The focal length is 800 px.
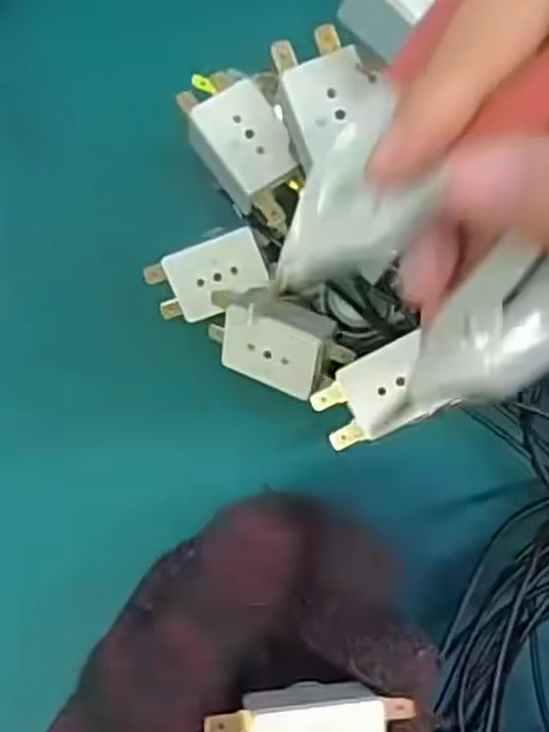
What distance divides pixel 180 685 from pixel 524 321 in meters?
0.14

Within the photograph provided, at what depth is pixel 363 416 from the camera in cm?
27.8

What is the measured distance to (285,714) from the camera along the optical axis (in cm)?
21.1

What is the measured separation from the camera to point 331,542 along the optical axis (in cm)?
24.0

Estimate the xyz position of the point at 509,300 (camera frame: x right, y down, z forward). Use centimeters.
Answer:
(4.8, -1.3, 16.5)

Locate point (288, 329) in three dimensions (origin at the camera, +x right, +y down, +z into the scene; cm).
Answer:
(0.5, -1.2, 29.2)

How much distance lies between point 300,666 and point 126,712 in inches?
2.46

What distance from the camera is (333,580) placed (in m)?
0.24

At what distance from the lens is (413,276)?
6.85 inches

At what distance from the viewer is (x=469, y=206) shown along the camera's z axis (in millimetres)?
151

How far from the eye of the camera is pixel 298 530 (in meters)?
0.23

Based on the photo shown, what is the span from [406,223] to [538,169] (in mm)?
27

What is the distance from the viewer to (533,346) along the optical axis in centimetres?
16.0

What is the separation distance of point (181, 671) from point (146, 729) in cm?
2.2

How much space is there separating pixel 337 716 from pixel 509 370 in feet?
0.37

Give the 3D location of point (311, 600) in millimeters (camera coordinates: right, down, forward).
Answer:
(11, 71, 235)

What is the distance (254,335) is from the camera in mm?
297

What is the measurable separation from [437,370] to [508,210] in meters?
0.04
